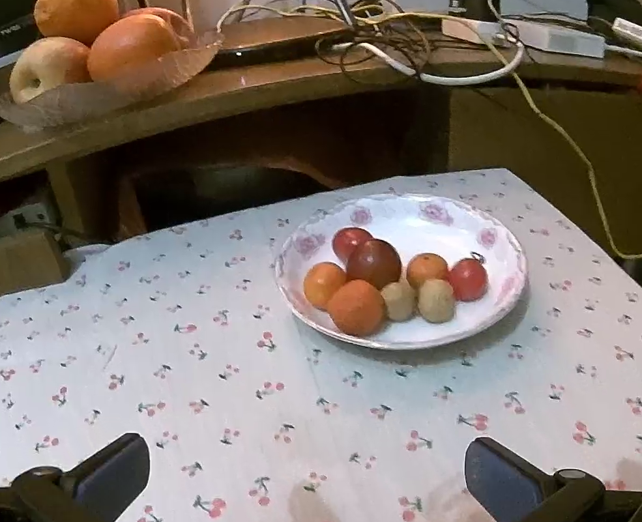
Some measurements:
Q1. If I'm looking through this camera, how far away is the spot at (131, 418), in meters? Number only.
A1. 0.286

Q2. How far off is the spot at (72, 375) from whoever took this picture, in meters? Number only.
A2. 0.321

Q3. What's the straight distance from the spot at (578, 382) over to the spot at (487, 306), in meters? Number only.
A3. 0.083

Q4. What's the depth of the spot at (219, 444) in this frame, in meters? Number only.
A4. 0.268

Q5. What's the depth of the spot at (578, 382) in this frame, in meters? Number only.
A5. 0.270

Q6. If you stretched a string from the spot at (72, 375) straight to the spot at (219, 444), how long would it be, in meters? Number only.
A6. 0.138

